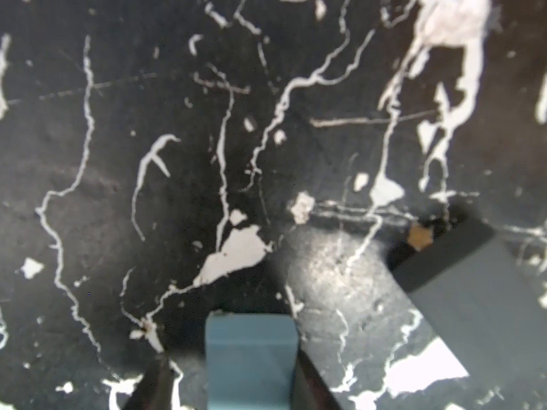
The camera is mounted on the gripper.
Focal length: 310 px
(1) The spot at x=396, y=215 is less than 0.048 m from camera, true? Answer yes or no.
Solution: No.
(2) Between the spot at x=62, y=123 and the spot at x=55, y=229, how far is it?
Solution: Estimated: 26 mm.
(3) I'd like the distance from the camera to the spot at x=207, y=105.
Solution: The spot at x=207, y=105 sits about 66 mm away.
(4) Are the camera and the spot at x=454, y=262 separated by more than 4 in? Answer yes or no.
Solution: No.
